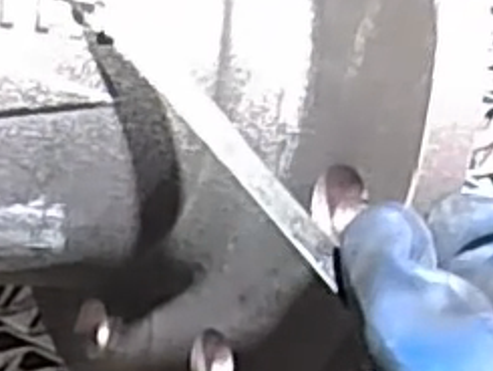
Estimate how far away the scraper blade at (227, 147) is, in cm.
23.7
